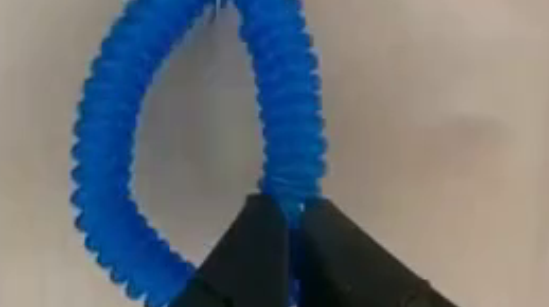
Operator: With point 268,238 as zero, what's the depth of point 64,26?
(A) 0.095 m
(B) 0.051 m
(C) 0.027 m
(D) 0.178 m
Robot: (C) 0.027 m
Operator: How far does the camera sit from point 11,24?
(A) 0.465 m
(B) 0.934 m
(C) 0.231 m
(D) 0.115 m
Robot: (D) 0.115 m
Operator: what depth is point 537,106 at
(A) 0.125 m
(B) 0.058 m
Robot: (A) 0.125 m
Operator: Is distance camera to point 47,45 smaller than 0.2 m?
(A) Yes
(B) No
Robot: (A) Yes
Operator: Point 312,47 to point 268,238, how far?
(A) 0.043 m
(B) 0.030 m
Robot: (A) 0.043 m
